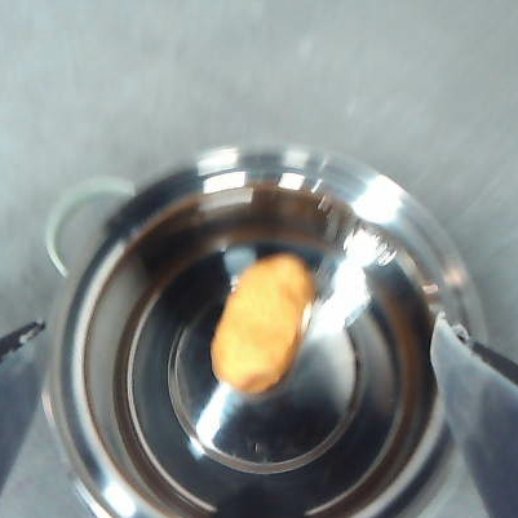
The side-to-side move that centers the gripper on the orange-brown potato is 0.4cm right.
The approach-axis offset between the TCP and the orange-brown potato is 18.6cm.
